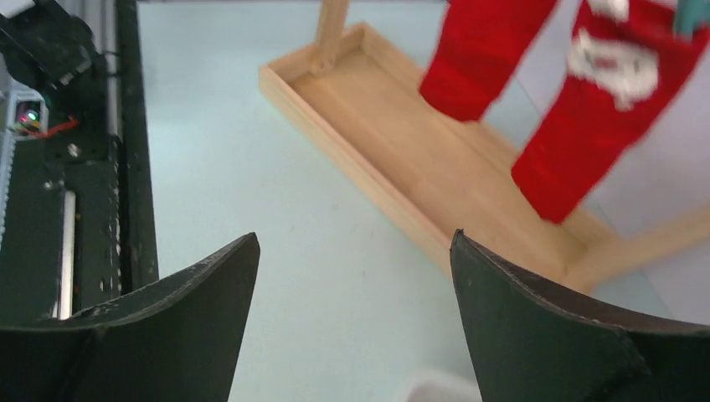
Q1. Which direction, left or right in the image, do you nudge the red sock at 491,27 to move it nearer the teal clothespin?
A1. right

Q2. A horizontal scan of the image sees the teal clothespin before the red sock at 491,27. At which edge, right or left, does the scan finish?
A2. left

